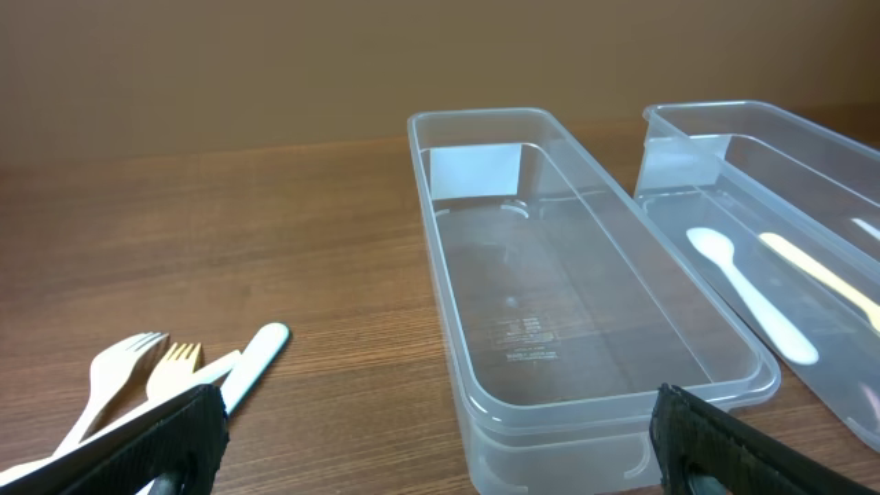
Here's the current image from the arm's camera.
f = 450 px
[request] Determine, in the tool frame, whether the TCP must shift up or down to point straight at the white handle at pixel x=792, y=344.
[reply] down
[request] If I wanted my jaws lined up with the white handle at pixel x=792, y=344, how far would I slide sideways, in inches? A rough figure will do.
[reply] right by 9 in
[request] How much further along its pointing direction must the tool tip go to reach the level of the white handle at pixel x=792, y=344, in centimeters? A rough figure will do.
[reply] roughly 17 cm
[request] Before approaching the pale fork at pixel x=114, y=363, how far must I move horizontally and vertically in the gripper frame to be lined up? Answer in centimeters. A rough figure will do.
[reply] left by 21 cm and down by 12 cm
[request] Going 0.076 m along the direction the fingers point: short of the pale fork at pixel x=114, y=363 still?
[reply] yes
